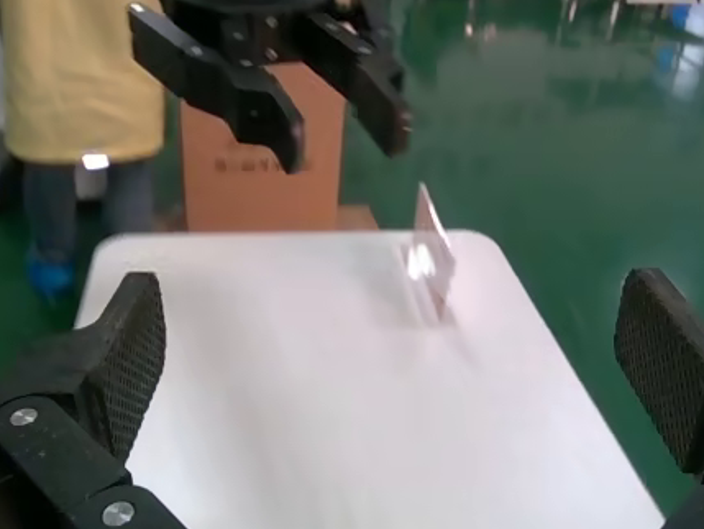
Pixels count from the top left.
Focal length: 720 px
Prompt: Give me the depth of the small flat brown box at (435, 255). I need it in millimeters.
Response: 856 millimetres.

Prompt: Give me the depth of the white table at (306, 400). I need it in millimeters.
Response: 733 millimetres.

Prompt: Give me the depth of point (227, 332). I need it in millimeters.
Response: 823 millimetres.

Prompt: Give me the depth of point (43, 462). I need it in millimeters.
Response: 90 millimetres.

Prompt: Give me the depth of point (580, 289). I need it in millimeters.
Response: 2187 millimetres.

Prompt: Give me the depth of point (353, 184). I need it in millimeters.
Response: 2718 millimetres.

Prompt: Judging from the image, how far is the small flat brown box at (435, 255) from point (278, 469) (millimeters)?
Response: 325 millimetres.

Prompt: From where the camera is, is point (635, 138) the more distant one compared to point (278, 469)? Return a boolean.
Response: True

